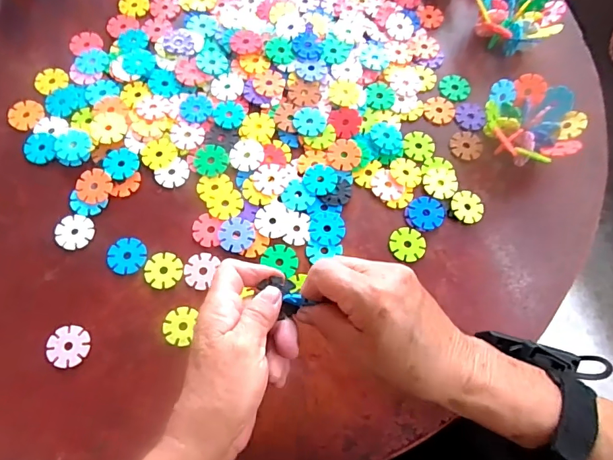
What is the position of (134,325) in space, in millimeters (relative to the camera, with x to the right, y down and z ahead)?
(-140, 78, 341)

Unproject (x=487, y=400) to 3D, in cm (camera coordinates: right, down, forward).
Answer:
(10.5, 10.0, 24.4)

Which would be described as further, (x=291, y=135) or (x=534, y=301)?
(x=291, y=135)

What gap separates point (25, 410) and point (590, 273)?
1.072 m

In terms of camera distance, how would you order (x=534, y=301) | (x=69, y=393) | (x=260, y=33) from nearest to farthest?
(x=69, y=393) → (x=534, y=301) → (x=260, y=33)

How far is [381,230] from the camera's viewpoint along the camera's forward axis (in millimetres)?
386

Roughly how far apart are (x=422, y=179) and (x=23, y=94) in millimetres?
392

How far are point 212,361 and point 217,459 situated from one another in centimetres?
5.4

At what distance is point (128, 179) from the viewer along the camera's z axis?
0.386 m

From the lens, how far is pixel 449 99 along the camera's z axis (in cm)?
44.2

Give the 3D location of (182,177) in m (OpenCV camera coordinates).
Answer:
(-0.115, -0.048, 0.394)

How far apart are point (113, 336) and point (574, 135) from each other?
1.436 feet

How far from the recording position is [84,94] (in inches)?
16.37

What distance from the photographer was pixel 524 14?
0.454m

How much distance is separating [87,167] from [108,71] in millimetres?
107

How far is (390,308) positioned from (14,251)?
31.8cm

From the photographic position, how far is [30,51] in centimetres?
43.3

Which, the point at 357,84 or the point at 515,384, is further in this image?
the point at 357,84

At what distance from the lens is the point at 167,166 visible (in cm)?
39.5

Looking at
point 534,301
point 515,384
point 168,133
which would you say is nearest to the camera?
point 515,384

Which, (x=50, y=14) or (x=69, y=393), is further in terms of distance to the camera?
(x=50, y=14)

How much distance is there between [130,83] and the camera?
0.421m

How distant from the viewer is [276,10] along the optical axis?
18.18 inches
